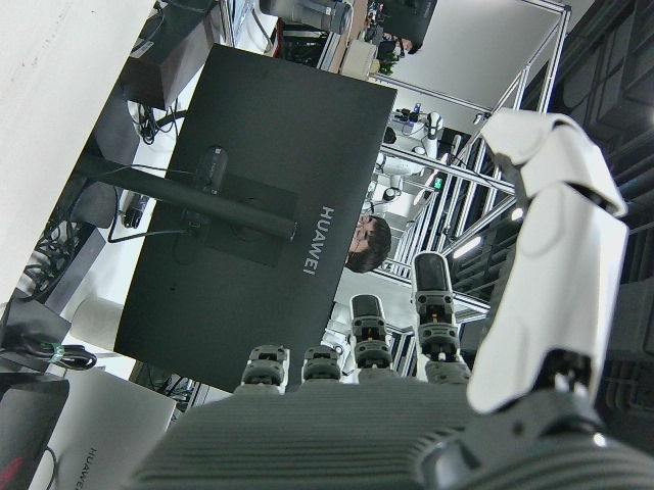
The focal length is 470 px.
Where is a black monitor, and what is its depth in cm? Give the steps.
Position in the image: (228, 290)
Endpoints: (205, 382), (300, 65)
Apparent size = √((300 - 205)² + (382 - 65)²) = 331 px
Real size ≈ 52.7 cm
Depth = focal length · real size / apparent size = 470 · 52.7 / 331 = 74.8 cm
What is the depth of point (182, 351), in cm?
74.0
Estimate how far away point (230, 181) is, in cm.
75.2
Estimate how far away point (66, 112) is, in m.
0.520
